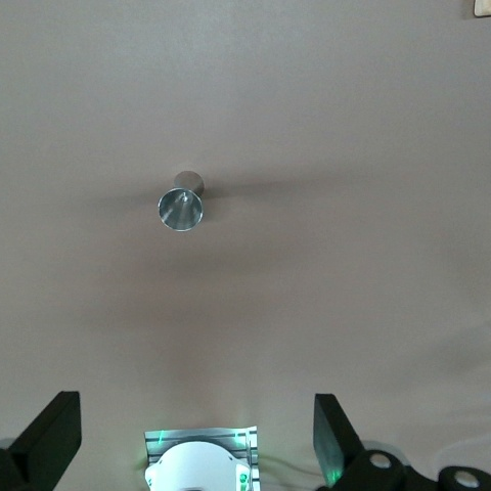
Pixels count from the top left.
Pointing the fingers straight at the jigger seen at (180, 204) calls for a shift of thirty-eight millimetres to the left and eighty-eight millimetres up.
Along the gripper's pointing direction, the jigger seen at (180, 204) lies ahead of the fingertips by two hundred seventy-five millimetres.
